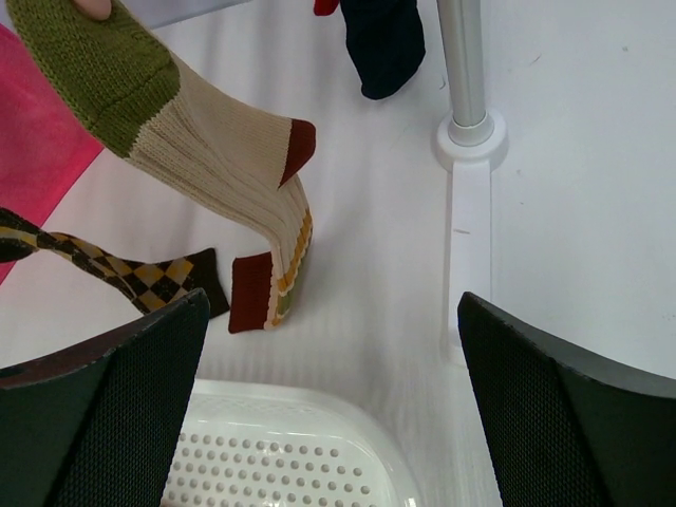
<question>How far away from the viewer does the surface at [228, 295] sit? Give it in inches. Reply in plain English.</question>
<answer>Estimated at 14.8 in.</answer>
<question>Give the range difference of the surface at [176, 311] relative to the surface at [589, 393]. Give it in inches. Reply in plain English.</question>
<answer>The gap is 2.0 in.</answer>
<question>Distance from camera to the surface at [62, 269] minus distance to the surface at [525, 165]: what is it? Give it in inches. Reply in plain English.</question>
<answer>Close to 4.6 in.</answer>
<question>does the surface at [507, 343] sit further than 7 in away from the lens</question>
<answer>no</answer>
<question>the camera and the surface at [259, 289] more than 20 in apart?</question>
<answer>no</answer>
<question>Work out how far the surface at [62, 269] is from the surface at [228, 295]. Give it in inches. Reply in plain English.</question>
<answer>Straight line: 8.7 in.</answer>
